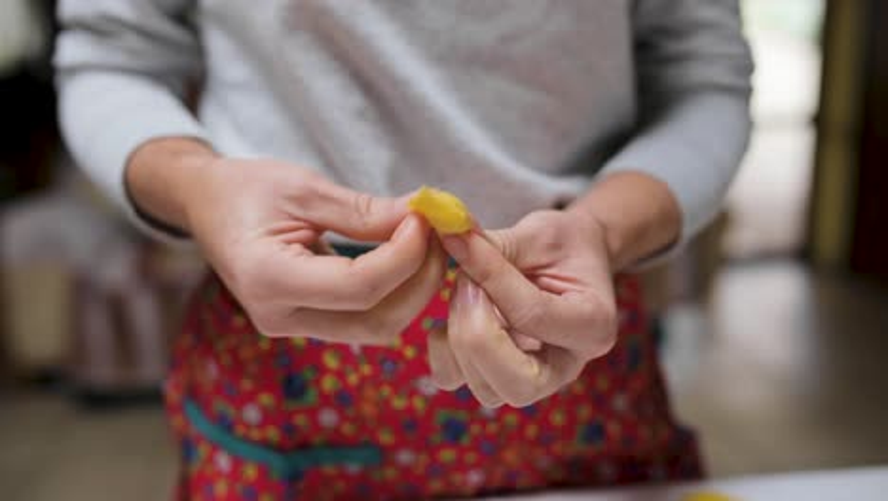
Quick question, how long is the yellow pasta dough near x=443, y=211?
3.4 cm

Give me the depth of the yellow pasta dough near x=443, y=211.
70.7 cm

